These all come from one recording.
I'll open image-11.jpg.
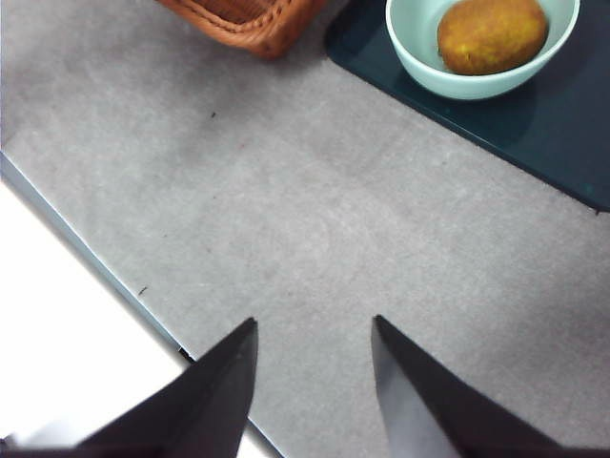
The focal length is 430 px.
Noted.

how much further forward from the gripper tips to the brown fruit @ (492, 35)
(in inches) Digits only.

8.1

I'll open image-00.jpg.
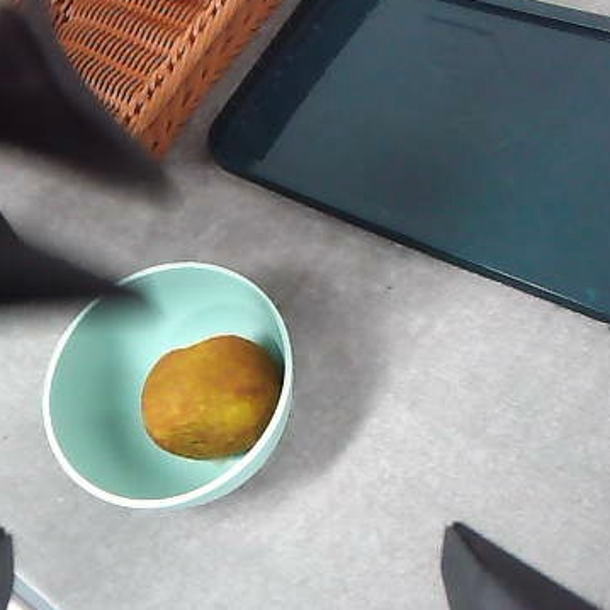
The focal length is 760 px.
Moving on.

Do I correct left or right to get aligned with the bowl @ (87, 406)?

left

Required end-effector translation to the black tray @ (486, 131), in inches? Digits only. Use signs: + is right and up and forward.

(5.4, 1.6, 12.6)

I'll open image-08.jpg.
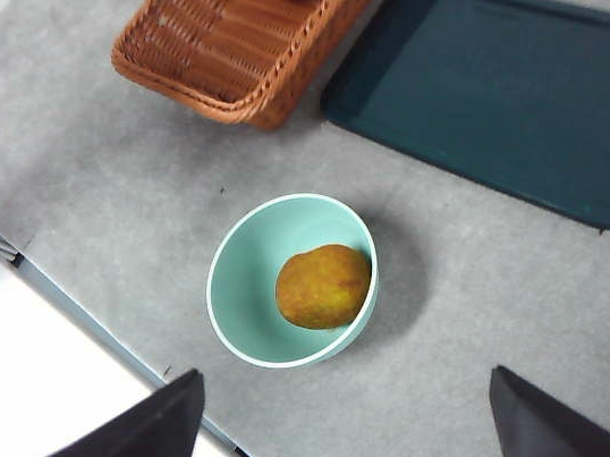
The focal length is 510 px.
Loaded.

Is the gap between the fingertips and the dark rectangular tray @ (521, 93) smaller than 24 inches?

Yes.

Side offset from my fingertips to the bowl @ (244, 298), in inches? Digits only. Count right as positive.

-3.0

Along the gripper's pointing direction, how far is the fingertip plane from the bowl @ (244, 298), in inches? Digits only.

9.2

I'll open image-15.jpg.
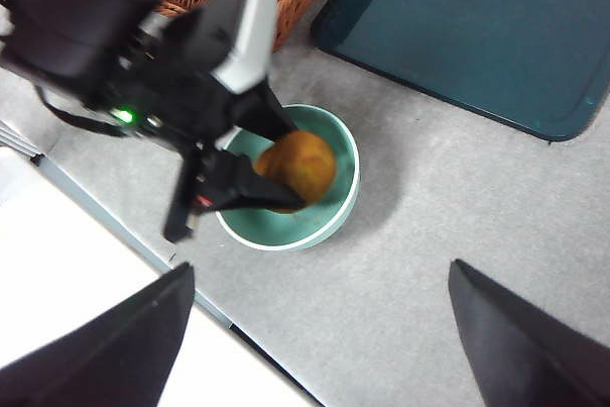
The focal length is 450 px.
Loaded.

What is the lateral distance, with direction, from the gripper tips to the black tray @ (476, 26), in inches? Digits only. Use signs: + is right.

5.4

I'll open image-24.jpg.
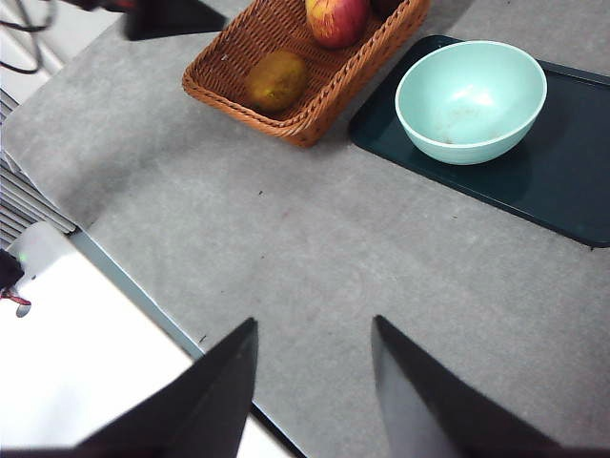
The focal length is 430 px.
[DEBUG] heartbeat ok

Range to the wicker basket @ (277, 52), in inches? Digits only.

18.3

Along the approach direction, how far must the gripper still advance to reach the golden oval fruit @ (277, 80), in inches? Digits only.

14.8

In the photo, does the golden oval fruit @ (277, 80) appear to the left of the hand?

Yes.

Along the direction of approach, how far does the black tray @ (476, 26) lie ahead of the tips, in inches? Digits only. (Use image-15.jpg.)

12.6

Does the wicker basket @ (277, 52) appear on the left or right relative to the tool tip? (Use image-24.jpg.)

left

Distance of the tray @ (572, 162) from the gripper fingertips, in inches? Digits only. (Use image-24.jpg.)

13.3

